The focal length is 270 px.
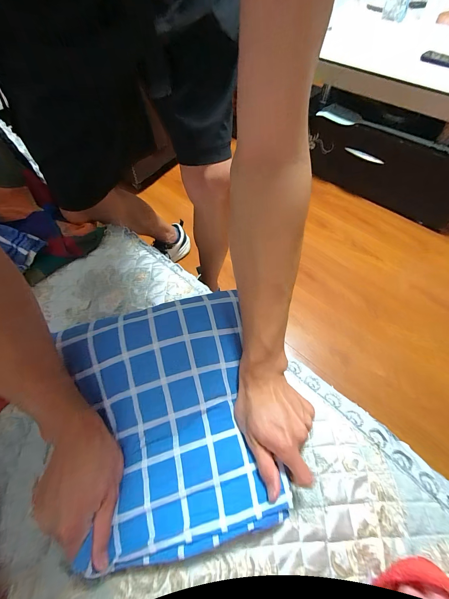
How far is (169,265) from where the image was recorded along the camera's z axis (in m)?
0.50

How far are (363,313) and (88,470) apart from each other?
86.6 cm

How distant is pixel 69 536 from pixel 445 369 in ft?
3.04

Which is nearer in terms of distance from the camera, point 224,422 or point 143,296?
point 224,422

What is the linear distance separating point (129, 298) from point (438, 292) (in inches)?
40.64

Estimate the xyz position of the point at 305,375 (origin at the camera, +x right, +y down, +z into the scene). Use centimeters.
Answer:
(12.1, 11.3, 40.0)

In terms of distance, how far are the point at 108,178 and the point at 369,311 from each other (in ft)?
2.76

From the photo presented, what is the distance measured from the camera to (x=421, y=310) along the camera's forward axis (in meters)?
0.88

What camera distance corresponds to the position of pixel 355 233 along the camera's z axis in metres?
1.08

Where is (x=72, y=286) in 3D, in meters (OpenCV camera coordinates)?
(-0.261, -0.022, 0.461)

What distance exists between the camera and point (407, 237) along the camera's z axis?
3.505 ft

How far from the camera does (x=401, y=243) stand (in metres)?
1.05

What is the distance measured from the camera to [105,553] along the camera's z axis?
0.26 metres

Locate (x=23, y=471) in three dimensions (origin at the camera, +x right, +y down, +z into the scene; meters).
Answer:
(-0.235, 0.201, 0.312)

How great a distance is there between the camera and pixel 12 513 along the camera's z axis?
289 millimetres

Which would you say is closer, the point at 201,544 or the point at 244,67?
the point at 244,67

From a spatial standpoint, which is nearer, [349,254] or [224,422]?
[224,422]

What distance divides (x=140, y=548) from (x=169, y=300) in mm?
304

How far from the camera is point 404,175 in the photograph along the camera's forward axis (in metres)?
1.04

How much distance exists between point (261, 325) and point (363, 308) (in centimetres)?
73.5

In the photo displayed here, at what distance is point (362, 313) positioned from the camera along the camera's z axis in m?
0.88

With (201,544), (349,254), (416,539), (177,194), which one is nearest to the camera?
(201,544)

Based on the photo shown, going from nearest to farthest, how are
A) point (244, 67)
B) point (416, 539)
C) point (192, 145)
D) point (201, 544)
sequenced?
point (244, 67)
point (201, 544)
point (416, 539)
point (192, 145)
